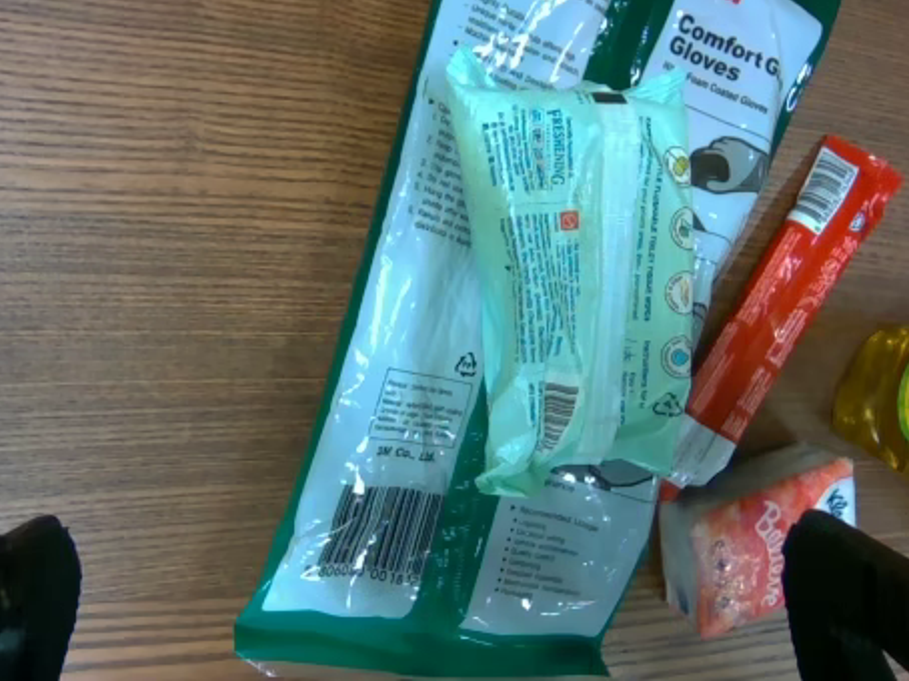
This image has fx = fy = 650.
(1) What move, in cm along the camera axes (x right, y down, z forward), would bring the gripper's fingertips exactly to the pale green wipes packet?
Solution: 3.6, -7.8, 8.3
